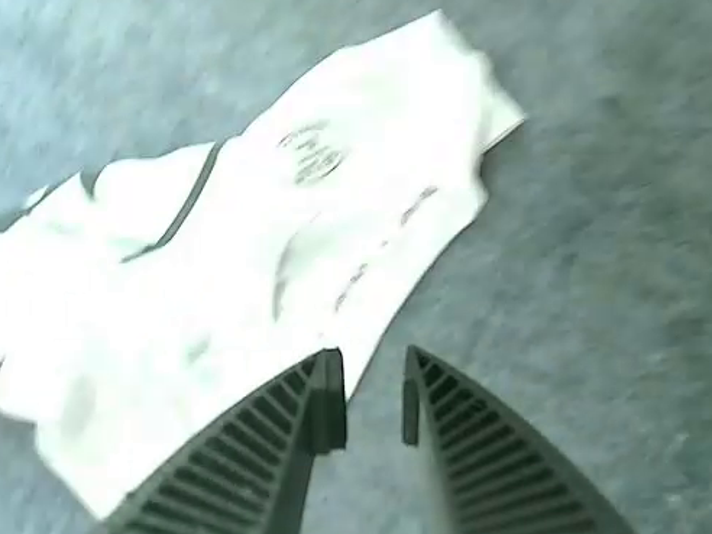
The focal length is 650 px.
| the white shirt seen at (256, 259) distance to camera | 11.1 in |
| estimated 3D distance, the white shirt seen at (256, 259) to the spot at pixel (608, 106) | 6.4 in |
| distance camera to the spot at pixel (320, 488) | 11.1 in |
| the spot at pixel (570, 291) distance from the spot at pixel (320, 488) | 5.3 in |
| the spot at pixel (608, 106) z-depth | 10.5 in |
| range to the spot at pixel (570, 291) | 10.6 in |
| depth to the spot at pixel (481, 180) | 10.7 in |
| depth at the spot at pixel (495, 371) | 10.8 in |
